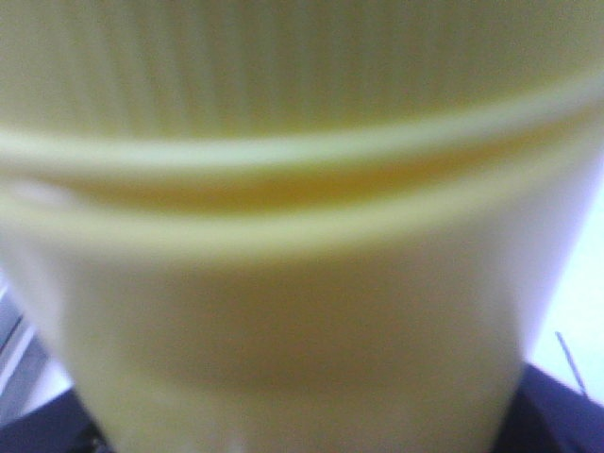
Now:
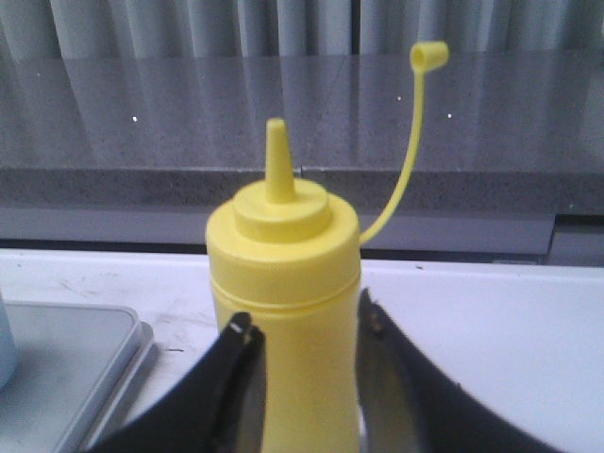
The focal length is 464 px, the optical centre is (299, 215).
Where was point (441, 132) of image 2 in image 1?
out of view
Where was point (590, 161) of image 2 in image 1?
out of view
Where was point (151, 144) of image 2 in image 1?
out of view
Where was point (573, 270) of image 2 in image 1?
out of view
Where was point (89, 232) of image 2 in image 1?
out of view
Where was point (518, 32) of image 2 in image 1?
out of view
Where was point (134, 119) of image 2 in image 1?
out of view
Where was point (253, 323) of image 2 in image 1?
on the gripper
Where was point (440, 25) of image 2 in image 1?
out of view
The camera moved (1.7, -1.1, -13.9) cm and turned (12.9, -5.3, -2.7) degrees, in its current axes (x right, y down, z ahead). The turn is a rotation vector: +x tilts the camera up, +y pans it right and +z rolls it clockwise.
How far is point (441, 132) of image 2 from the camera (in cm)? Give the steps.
Same point in image 1: out of view, so can't triangulate
Estimated depth ≈ 48.3 cm
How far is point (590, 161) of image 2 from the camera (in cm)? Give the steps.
Same point in image 1: out of view, so can't triangulate
Estimated depth ≈ 39.6 cm
